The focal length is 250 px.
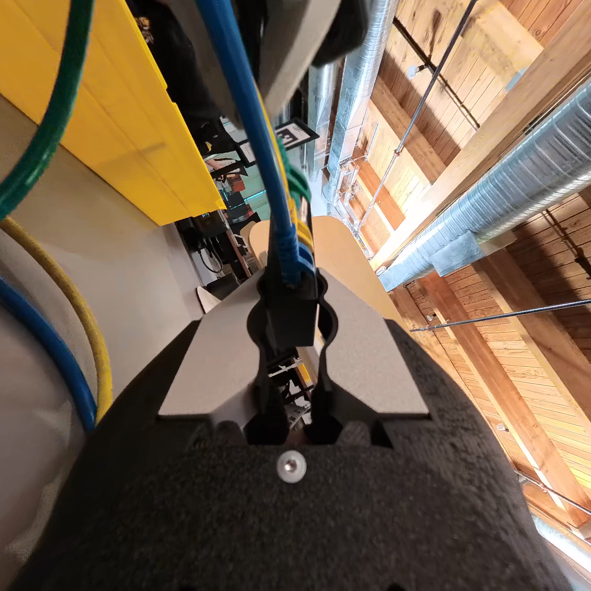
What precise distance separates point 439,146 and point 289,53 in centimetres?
395.9

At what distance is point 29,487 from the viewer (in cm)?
8.9

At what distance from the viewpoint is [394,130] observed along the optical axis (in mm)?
3285

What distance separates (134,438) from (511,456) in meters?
6.675

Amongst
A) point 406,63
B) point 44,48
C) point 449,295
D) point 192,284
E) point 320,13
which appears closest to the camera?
point 320,13

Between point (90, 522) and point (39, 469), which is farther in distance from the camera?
point (39, 469)

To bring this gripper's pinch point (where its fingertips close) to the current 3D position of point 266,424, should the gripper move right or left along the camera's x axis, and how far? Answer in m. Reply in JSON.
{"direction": "left", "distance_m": 0.025}

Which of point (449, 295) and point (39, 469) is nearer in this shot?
point (39, 469)

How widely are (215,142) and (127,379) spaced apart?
54.84 inches

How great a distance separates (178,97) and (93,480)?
121.9cm

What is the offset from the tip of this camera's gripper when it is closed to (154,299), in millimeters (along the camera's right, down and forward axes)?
(-141, 19, 98)

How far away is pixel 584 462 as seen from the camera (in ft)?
10.512

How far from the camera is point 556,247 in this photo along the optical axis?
7.970 ft

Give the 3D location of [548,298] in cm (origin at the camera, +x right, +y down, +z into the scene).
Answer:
(278.1, 3.6, 272.7)

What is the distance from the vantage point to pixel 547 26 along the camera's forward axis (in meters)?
1.825

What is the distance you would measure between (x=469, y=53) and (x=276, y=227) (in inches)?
142.56

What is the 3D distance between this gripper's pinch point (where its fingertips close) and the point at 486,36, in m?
3.078

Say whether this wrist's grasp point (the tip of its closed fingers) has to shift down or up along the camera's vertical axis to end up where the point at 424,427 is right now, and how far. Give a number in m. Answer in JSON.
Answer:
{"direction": "down", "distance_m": 0.047}

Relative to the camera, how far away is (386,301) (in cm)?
48.3

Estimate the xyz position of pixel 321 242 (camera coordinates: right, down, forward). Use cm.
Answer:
(4.9, -10.1, 47.3)

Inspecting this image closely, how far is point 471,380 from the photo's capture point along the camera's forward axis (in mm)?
4719

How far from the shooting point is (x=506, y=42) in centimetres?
190.2

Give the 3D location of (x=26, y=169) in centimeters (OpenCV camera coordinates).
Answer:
(-9.6, -4.5, 8.9)

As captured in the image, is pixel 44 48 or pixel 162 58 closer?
pixel 44 48

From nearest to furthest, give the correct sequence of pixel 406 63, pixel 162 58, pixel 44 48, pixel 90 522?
pixel 90 522 < pixel 44 48 < pixel 162 58 < pixel 406 63

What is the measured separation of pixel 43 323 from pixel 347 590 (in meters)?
0.152

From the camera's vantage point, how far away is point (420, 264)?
3081mm
